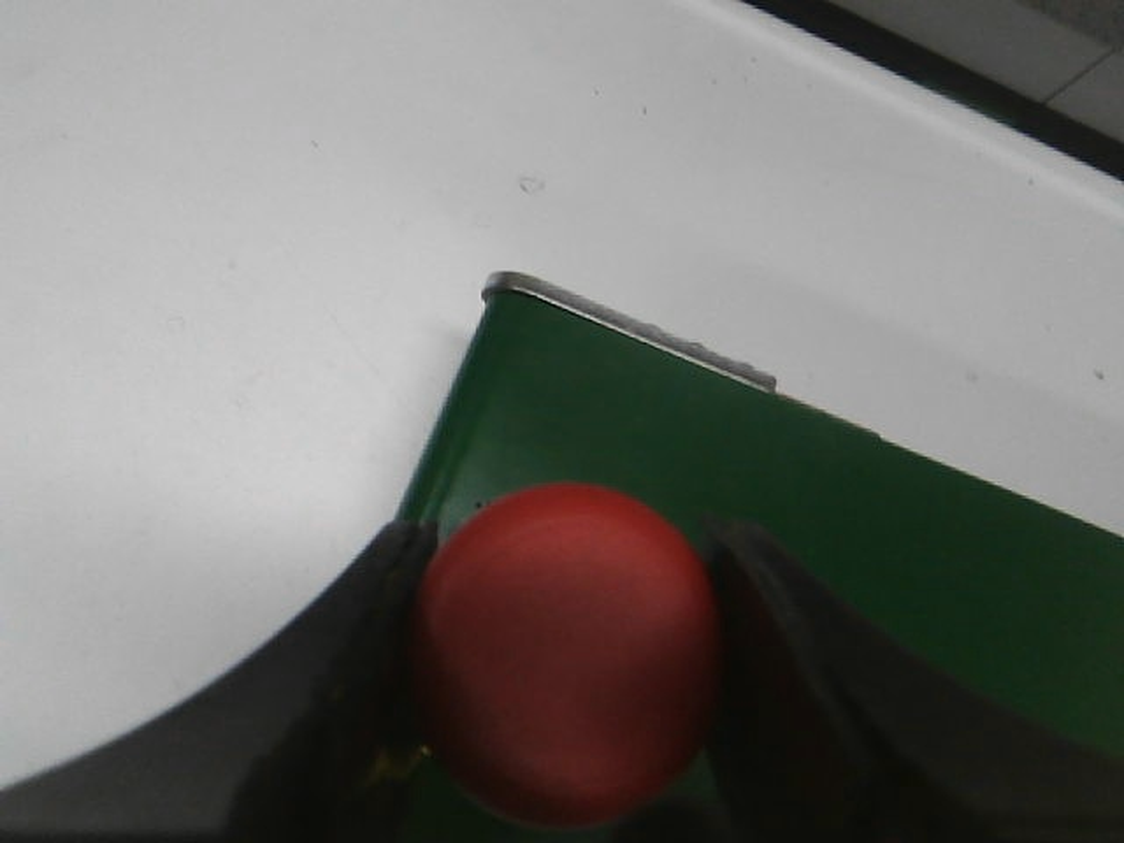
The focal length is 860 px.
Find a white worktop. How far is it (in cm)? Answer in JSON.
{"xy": [229, 264], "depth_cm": 27.7}
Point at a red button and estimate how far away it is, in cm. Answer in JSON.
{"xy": [571, 652], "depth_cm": 9.9}
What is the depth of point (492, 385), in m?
0.214
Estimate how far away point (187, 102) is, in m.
0.290
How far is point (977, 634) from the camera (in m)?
0.223
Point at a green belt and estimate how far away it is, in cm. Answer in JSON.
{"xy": [703, 475], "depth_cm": 21.9}
